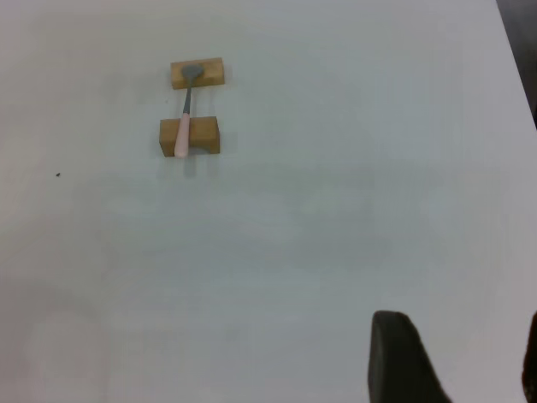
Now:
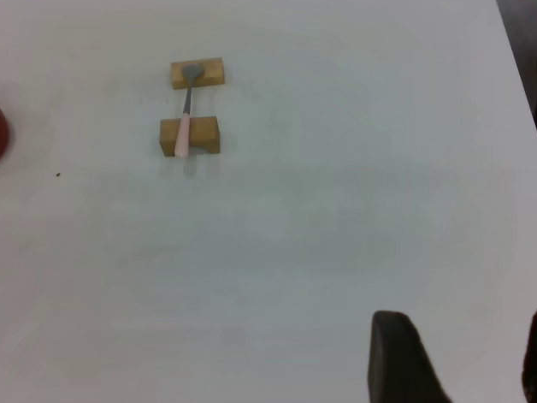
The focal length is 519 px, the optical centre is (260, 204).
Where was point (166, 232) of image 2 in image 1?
[166, 232]
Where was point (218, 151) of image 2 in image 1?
[218, 151]
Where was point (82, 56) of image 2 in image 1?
[82, 56]
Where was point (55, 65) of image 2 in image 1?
[55, 65]
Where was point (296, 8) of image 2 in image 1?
[296, 9]
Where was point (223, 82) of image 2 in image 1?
[223, 82]
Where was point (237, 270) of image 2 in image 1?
[236, 270]
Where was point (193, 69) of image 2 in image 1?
[193, 69]
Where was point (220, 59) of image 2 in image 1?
[220, 59]
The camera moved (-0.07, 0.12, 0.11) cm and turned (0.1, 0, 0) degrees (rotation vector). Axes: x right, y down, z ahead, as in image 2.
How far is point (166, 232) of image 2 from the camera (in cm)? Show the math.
Match in image 1: (166, 232)
Lens distortion: small
Without the rotation = (166, 232) rotated by (-0.1, 0, 0) degrees = (166, 233)
Shift in y = 233 − 232 = 1 px, too small to triangulate
Estimated depth ≈ 55.7 cm
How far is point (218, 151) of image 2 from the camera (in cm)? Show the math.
Match in image 1: (218, 151)
Lens distortion: small
Without the rotation = (218, 151) rotated by (-0.1, 0, 0) degrees = (218, 152)
Shift in y = 152 − 151 = 1 px, too small to triangulate
Estimated depth ≈ 60.8 cm
